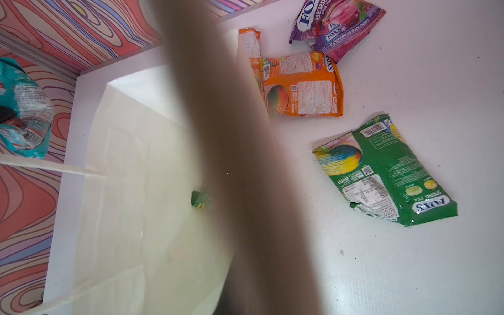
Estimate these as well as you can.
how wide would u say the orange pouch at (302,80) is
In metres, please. 0.144
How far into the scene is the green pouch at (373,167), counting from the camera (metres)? 0.268
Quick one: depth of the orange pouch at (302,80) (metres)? 0.329
